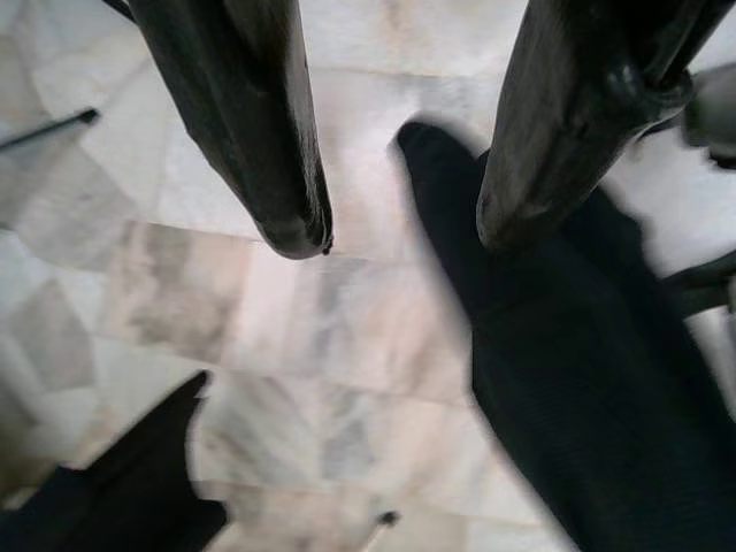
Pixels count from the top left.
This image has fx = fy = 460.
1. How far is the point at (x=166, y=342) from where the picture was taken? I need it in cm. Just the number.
104
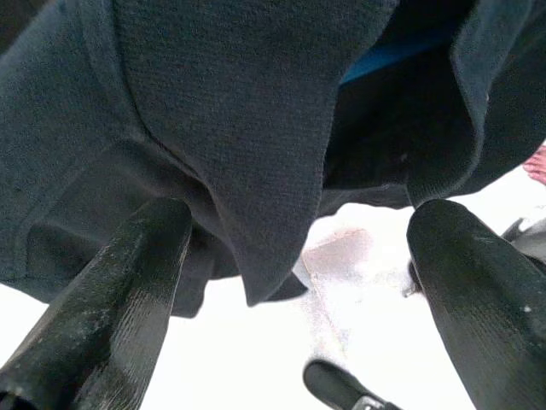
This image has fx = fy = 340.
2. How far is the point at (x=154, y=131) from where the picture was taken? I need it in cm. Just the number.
9
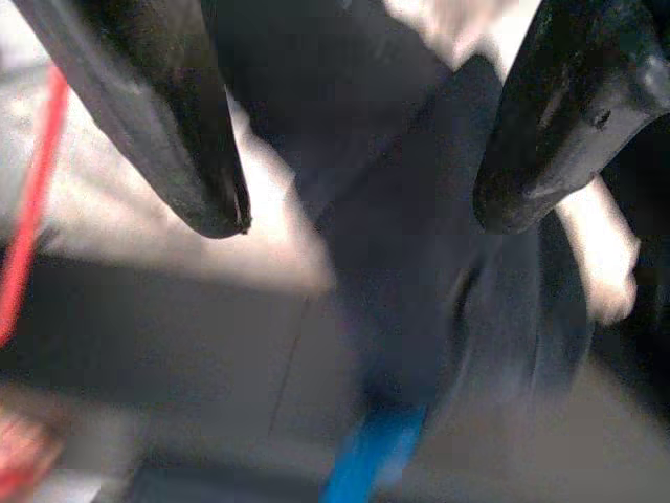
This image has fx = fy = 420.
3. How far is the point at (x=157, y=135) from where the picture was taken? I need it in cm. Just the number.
6
